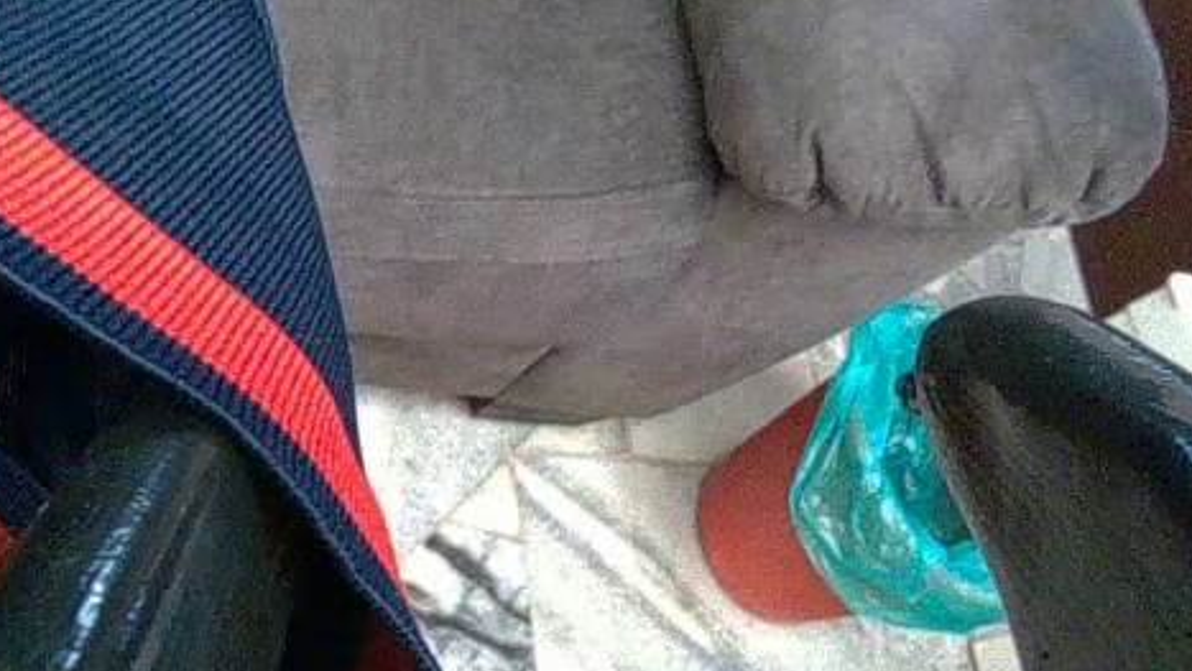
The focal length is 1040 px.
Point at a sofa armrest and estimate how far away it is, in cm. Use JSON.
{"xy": [925, 49], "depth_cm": 56.0}
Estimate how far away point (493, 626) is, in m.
0.910
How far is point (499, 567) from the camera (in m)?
0.931
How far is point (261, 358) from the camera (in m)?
0.083
